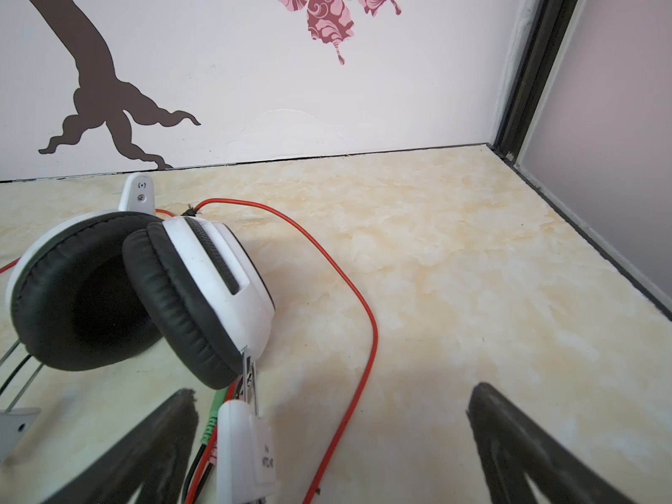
Input: What is the depth value of the spot at pixel (367, 101)? Tell me briefly.
Output: The depth is 42.4 cm.
Input: Tell me the distance from the viewpoint to the spot at pixel (317, 152). Tell me briefly.
Output: The spot at pixel (317, 152) sits about 46.1 cm away.
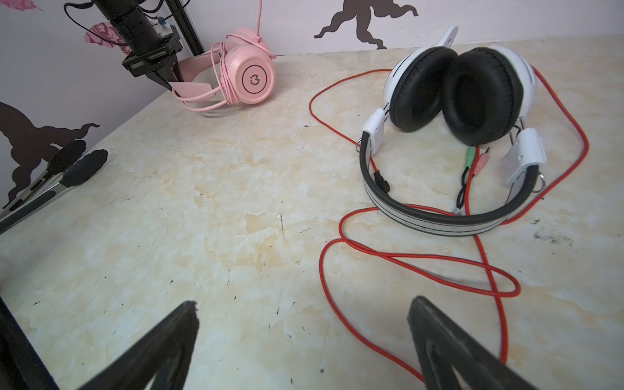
Input: What is the depth value of the spot at pixel (184, 139)? Tell me briefly.
Output: The depth is 46.5 cm.
Input: Tell me the distance from the viewpoint to the spot at pixel (531, 200). Tell me briefly.
Output: The spot at pixel (531, 200) sits about 22.3 cm away.
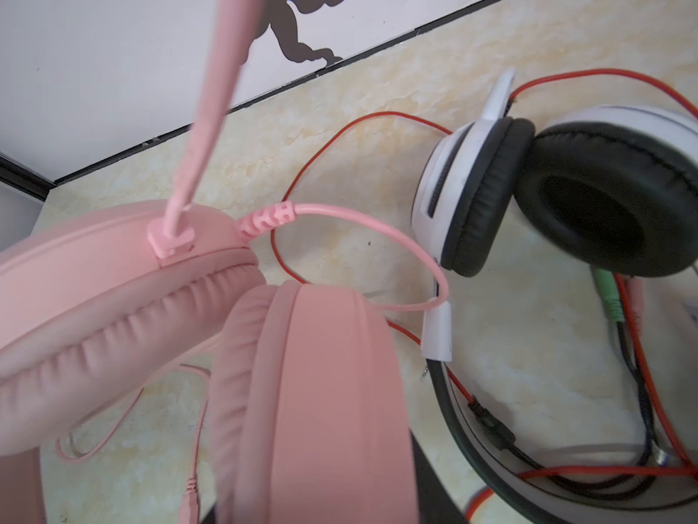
Input: What is the depth value of the spot at pixel (675, 378)? Tell me briefly.
Output: The depth is 18.7 cm.
Input: Tell me the distance from the viewpoint to the spot at pixel (632, 504). Tell me briefly.
Output: The spot at pixel (632, 504) sits about 17.2 cm away.
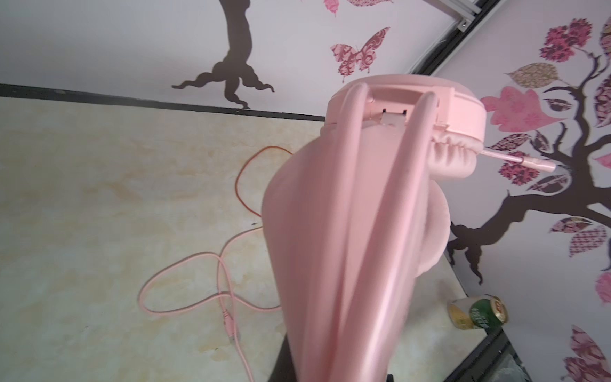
Input: What is the depth value of the spot at pixel (133, 248)? Tell me briefly.
Output: The depth is 39.9 cm.
Input: Tell me the distance from the viewpoint to the spot at pixel (89, 358). Tell me briefly.
Output: The spot at pixel (89, 358) sits about 32.8 cm away.
